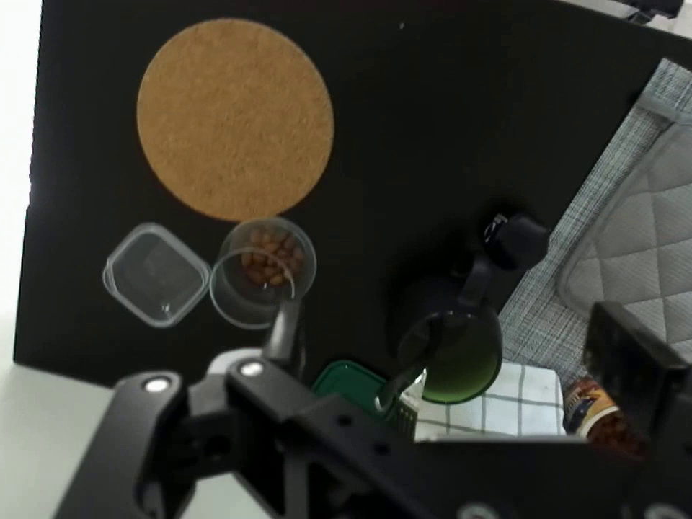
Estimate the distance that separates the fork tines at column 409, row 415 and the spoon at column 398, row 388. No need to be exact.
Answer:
6 inches
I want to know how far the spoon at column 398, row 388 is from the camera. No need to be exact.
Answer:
17 inches
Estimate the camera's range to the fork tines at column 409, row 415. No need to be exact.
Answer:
23 inches
